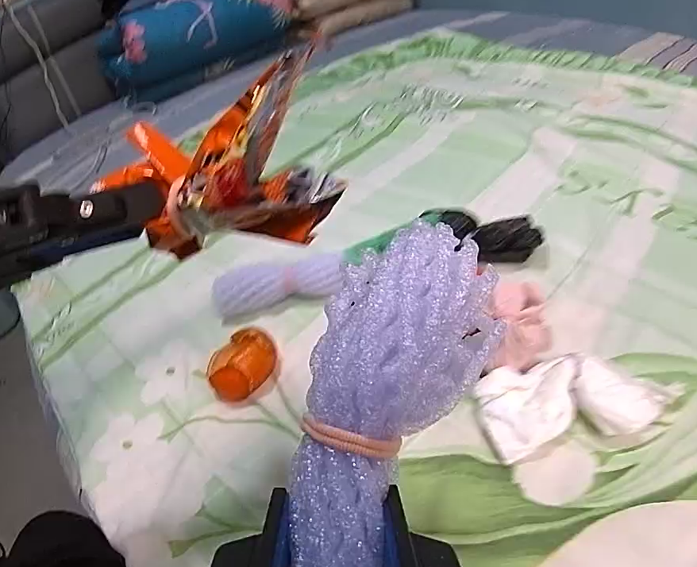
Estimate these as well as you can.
Of the black wrapper at column 510, row 233 and the orange peel at column 246, row 360, which is a longer way from the camera? Answer in a sentence.
For the black wrapper at column 510, row 233 versus the orange peel at column 246, row 360, the deeper object is the black wrapper.
Quick sanity check: the green bedspread at column 652, row 241 more than 20 cm out from the camera? Write 1 for yes and 0 for no.
1
how far is it the orange peel at column 246, row 360 to the black wrapper at column 510, row 233
In centimeters, please. Roughly is fine. Answer in a sentence.
Taking depth into account, the orange peel at column 246, row 360 and the black wrapper at column 510, row 233 are 25 cm apart.
